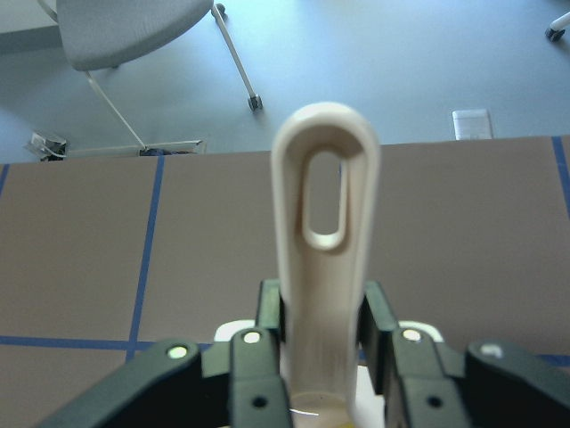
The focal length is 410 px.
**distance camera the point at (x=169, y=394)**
92 millimetres

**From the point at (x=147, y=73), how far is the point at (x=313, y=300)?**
1724 millimetres

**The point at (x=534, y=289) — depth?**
400 millimetres

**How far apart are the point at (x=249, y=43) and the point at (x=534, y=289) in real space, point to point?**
1506 millimetres

